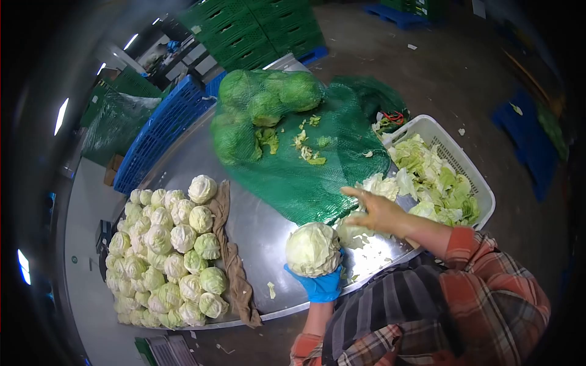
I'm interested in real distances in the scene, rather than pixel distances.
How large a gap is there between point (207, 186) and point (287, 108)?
0.438 m

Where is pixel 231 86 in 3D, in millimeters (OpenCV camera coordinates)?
(-249, -377, 607)

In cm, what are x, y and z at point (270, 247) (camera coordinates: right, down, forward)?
(-8.8, 20.2, 59.8)

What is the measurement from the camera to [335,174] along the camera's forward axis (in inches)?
22.78

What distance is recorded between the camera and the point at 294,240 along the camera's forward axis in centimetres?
35.2

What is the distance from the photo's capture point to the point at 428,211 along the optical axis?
0.426 metres

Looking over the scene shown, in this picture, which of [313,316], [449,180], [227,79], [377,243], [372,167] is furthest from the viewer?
[449,180]

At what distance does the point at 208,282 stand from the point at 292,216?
38.8 centimetres

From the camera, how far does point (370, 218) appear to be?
359mm

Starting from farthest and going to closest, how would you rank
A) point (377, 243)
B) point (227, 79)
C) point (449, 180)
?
point (449, 180) → point (227, 79) → point (377, 243)

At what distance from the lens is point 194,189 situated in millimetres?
684

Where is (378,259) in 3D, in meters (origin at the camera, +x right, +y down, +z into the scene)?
(0.231, 0.207, 0.467)

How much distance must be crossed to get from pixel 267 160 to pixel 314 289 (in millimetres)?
451

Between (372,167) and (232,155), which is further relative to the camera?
(232,155)

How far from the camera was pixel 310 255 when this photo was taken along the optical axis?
1.063 feet

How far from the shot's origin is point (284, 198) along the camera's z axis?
0.559m

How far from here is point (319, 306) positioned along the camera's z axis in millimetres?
356

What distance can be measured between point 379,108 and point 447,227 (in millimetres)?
1031

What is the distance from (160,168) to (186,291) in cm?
107.7

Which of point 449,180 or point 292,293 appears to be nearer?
point 292,293

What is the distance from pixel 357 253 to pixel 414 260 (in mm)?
167

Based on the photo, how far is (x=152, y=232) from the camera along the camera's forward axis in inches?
21.14

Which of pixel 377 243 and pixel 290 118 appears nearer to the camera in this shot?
pixel 377 243
